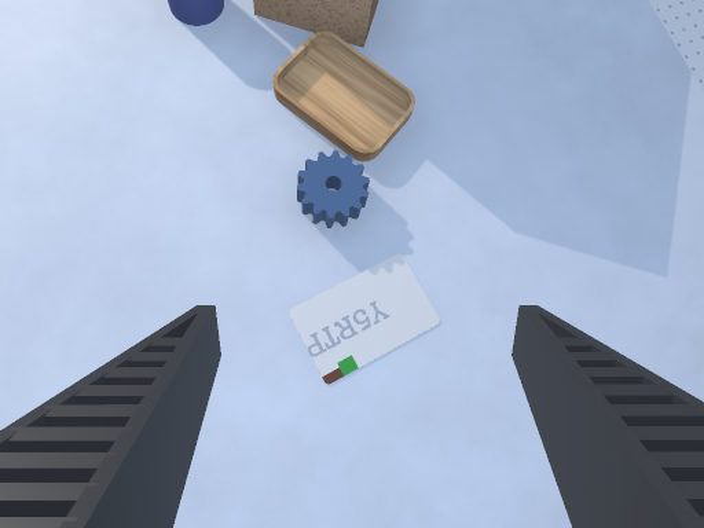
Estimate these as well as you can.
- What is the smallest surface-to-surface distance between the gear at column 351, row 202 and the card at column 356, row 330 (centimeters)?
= 3
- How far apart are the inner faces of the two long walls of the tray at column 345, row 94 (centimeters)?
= 6
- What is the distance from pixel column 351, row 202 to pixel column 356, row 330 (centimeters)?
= 8
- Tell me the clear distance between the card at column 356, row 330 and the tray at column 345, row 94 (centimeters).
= 7
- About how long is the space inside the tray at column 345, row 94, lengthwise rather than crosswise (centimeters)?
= 9
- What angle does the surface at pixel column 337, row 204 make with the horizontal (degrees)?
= 1
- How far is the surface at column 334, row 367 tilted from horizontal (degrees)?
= 0
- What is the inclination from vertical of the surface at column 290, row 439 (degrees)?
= 90
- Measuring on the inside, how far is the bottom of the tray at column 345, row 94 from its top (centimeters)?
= 1
